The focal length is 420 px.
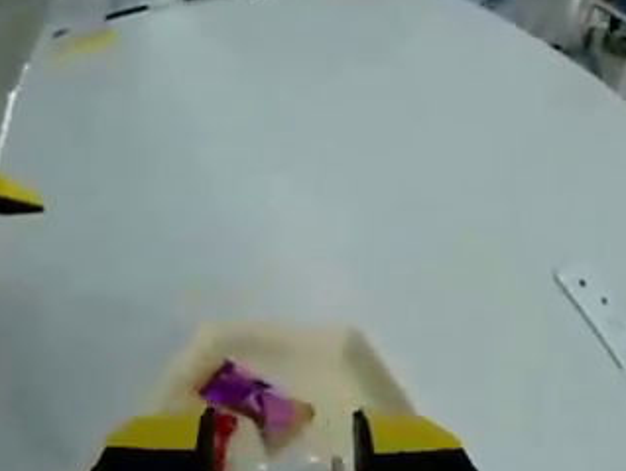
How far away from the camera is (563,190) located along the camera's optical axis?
1.593ft

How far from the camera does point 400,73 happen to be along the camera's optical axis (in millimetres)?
660

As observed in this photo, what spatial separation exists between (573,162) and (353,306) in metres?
0.43

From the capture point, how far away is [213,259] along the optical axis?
388mm

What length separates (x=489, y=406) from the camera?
0.30 m

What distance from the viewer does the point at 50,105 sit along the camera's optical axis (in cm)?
57.7

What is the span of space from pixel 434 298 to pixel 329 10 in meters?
0.77

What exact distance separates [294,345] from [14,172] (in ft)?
1.49

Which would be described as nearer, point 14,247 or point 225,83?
point 14,247

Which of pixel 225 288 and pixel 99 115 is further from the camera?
pixel 99 115

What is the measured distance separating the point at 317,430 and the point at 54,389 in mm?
221

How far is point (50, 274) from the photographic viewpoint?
0.36m

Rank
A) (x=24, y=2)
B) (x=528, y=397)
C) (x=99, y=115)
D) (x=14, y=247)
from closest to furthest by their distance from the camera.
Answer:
(x=528, y=397) < (x=14, y=247) < (x=99, y=115) < (x=24, y=2)

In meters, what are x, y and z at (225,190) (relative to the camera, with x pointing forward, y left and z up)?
(0.451, 0.096, 0.050)

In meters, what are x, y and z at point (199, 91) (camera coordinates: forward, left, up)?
(0.596, 0.171, 0.220)

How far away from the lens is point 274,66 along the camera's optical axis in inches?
25.89

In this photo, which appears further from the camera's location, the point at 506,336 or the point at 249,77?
the point at 249,77

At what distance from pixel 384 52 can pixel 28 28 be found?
4409 mm

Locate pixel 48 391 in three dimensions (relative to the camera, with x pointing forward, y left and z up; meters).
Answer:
(0.284, 0.221, -0.133)

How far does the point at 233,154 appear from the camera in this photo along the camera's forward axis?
0.49m

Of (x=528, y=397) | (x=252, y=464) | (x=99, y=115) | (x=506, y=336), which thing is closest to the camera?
(x=252, y=464)

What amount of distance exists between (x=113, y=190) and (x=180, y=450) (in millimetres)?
430

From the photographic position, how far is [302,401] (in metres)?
0.29
